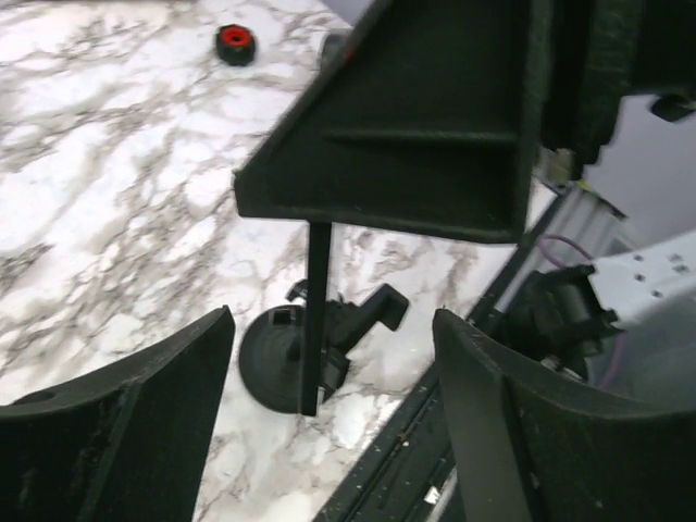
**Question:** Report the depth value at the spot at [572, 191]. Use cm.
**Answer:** approximately 66.9cm

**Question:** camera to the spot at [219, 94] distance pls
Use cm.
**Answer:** approximately 57.1cm

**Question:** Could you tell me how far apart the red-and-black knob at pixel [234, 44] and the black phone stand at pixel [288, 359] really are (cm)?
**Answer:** approximately 43.5cm

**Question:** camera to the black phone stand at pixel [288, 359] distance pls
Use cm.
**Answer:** approximately 42.8cm

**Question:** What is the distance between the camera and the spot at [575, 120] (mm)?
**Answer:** approximately 103mm

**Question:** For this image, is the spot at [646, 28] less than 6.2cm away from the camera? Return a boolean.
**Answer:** false

